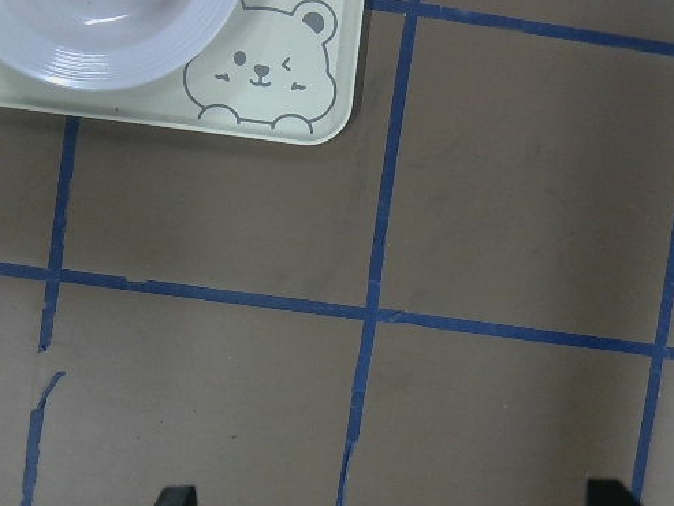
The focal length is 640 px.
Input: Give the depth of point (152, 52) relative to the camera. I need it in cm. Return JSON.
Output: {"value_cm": 48.1}
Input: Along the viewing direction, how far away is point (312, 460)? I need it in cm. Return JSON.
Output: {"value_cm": 50.1}
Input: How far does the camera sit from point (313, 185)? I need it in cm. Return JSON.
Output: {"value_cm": 49.4}
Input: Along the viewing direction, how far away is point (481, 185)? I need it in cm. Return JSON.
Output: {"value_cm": 50.1}
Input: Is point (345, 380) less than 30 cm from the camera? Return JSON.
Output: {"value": false}
